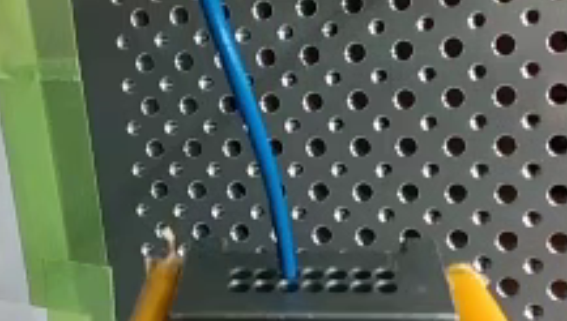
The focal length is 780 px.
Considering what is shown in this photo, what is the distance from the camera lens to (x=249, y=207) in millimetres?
360

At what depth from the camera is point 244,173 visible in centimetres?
35.7

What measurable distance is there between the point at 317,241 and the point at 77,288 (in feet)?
0.440

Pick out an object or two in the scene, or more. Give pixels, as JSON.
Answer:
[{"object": "blue cable", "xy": [233, 63]}, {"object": "connector", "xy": [314, 314]}]

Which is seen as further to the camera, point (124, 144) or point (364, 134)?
point (124, 144)

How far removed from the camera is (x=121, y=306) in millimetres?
396

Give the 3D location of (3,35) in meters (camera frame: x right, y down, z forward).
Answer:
(-0.135, -0.061, 0.387)

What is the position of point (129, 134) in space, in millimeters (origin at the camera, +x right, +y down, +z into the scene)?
(-73, -12, 374)

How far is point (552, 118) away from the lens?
12.06 inches

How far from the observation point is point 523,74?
12.09 inches

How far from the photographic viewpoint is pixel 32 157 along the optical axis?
15.59 inches

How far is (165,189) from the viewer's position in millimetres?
377

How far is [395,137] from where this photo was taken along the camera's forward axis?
0.329 m

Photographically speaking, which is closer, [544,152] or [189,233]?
[544,152]

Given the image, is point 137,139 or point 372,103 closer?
point 372,103

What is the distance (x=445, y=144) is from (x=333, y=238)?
66mm

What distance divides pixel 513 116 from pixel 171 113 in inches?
6.00

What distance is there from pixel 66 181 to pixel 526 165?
8.63 inches
